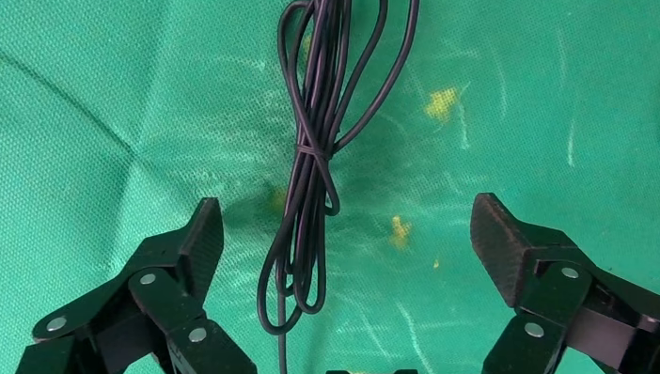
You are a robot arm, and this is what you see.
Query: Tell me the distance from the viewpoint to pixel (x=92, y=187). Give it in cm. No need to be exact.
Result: 14
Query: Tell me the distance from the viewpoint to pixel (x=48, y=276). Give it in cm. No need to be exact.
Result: 15
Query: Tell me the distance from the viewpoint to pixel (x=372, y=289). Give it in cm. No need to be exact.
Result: 18
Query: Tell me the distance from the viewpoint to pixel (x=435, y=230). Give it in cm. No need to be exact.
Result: 18
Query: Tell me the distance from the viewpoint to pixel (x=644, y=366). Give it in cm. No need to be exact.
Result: 9
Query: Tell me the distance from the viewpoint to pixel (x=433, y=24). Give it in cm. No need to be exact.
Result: 16
